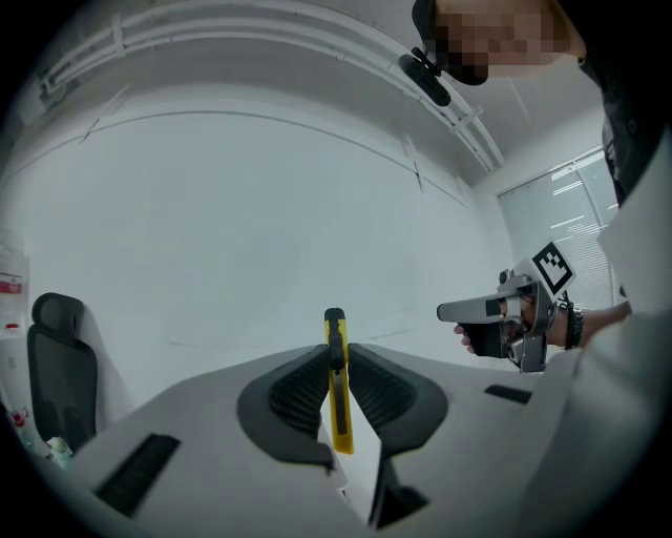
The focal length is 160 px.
Need depth of point column 305, row 326 from the camera. -> 52.0 cm
How far does the camera sit from point column 454, row 185? -> 118.4 cm
What distance is point column 311, row 331 from the camera at? -> 52.6 cm
Please report the distance between the lens and point column 408, row 285. -> 73.1 cm
What distance separates point column 286, row 215 from the camera? -> 54.3 cm
